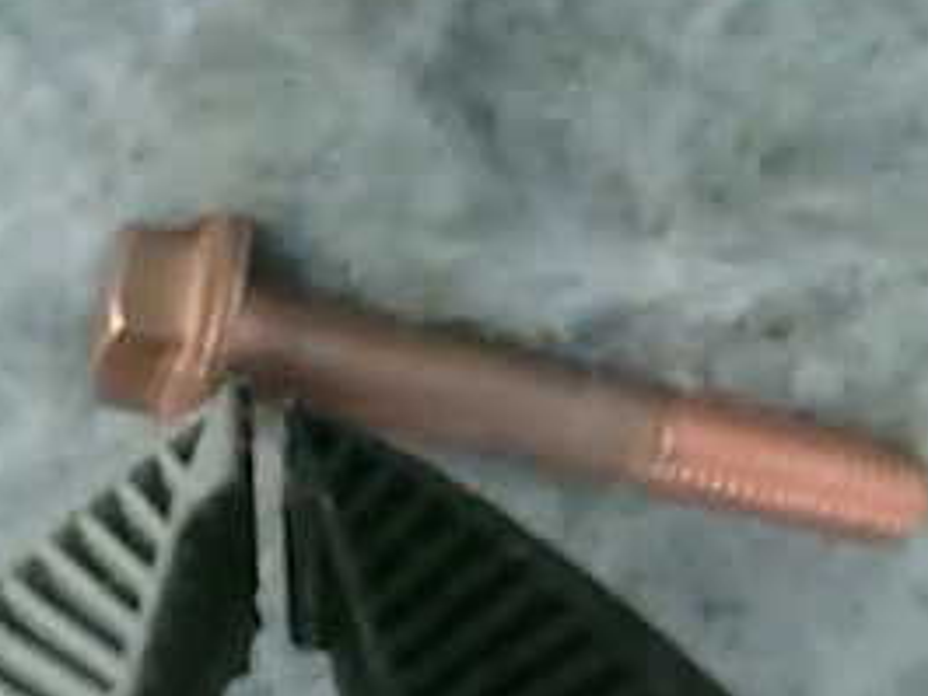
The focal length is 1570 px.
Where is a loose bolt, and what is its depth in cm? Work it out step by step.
Pixel: (492, 403)
Opposite edges: (98, 301), (871, 431)
Size in pixels = sqrt((871 - 98)^2 + (431 - 301)^2) = 784 px
True size: about 6.7 cm
Distance from the camera = focal length * true size / size in pixels = 1570 * 6.7 / 784 = 13.4 cm
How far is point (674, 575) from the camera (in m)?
0.143
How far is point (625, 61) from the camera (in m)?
0.124
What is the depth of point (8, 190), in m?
0.127
